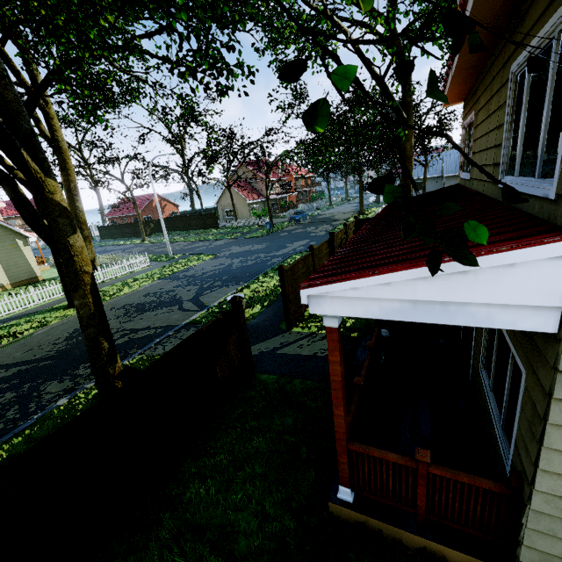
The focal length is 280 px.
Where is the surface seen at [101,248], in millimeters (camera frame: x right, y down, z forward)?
(-25882, -4746, 40500)

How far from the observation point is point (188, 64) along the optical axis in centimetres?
606

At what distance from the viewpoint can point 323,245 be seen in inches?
492

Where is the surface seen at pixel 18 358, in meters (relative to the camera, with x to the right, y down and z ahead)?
(-9.75, 2.88, 10.42)

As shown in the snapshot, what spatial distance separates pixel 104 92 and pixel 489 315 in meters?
22.2

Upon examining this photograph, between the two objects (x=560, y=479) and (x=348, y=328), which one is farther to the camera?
(x=348, y=328)

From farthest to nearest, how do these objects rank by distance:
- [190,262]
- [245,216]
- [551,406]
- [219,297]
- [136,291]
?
[245,216], [190,262], [136,291], [219,297], [551,406]

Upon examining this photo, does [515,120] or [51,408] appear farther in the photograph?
[51,408]

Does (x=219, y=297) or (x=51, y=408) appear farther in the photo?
(x=219, y=297)

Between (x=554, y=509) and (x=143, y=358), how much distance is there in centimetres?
967

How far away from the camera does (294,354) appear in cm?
798

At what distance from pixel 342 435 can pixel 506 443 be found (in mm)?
1946

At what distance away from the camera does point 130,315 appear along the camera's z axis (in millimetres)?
13109

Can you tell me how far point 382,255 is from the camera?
3.05 metres

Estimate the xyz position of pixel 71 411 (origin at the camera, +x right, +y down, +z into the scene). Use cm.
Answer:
(-533, 332, 715)

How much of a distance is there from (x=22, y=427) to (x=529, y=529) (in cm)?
967

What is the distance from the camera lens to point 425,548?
3.34m

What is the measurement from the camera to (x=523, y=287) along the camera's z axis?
206 cm

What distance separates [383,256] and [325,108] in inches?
81.3

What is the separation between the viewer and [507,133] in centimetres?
358

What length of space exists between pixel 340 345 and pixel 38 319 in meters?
17.0

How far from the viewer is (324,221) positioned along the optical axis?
35938 mm

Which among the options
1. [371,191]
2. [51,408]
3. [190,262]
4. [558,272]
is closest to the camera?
[371,191]
